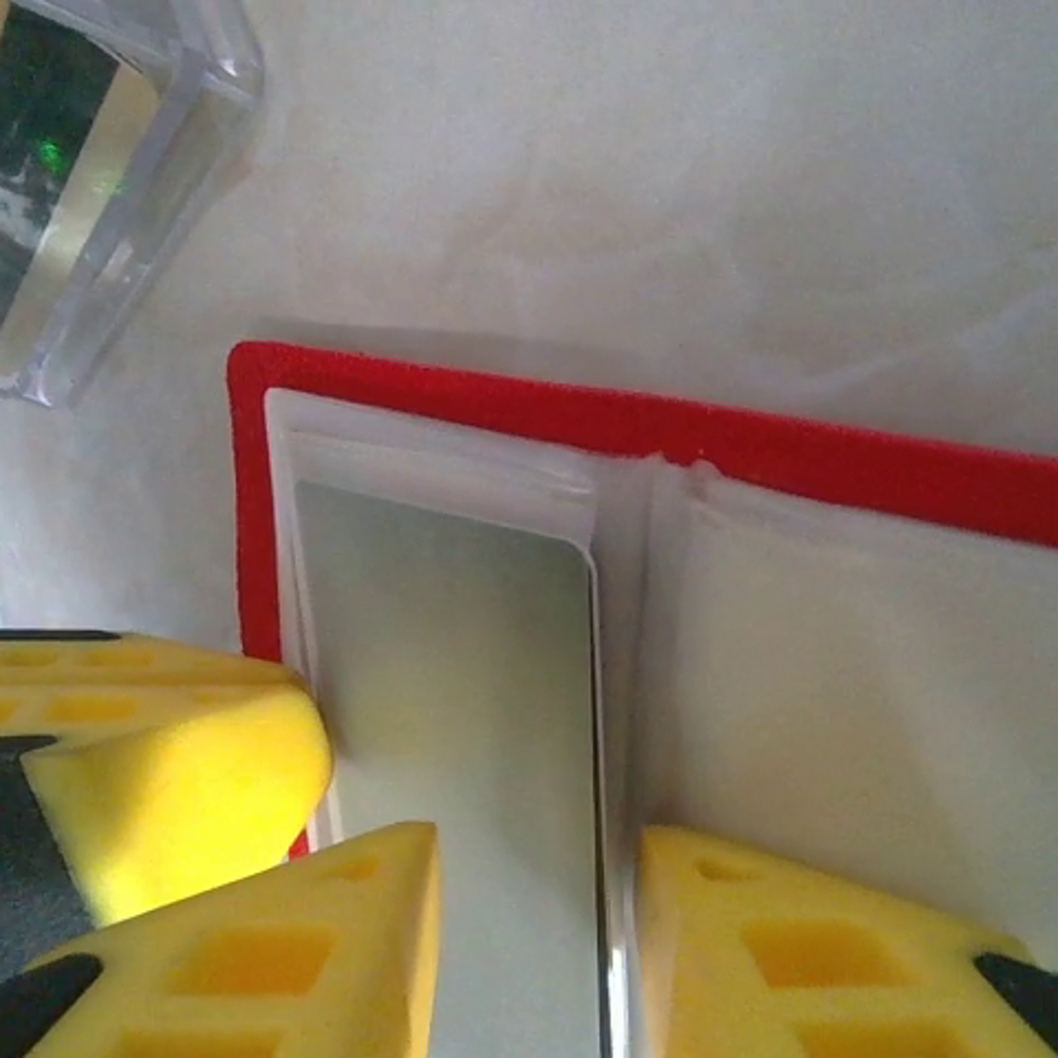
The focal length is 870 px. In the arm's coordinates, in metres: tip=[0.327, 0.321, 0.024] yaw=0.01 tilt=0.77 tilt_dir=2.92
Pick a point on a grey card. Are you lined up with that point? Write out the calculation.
Grey card: pixel (450, 664)
Spot straight below the gripper: (587, 833)
Error right in the picture ≈ -0.022 m
Error up in the picture ≈ 0.014 m
Picture right, in the arm's axes = (cos(yaw), sin(yaw)) = (cos(0.01), sin(0.01)) = (1.000, 0.010)
Picture up, in the arm's axes = (-sin(yaw), cos(yaw)) = (-0.010, 1.000)
Move = error right × picture right + error up × picture up = -0.022 × (1.000, 0.010) + 0.014 × (-0.010, 1.000) = (-0.022, 0.014) m
Goal = tip + move = (0.327, 0.321) + (-0.022, 0.014) = (0.305, 0.335) m
Length of the move = √((-0.022)² + 0.014²) = 0.026 m
Lined up (within 0.02 m)? 0.026 ≥ 0.02, so no
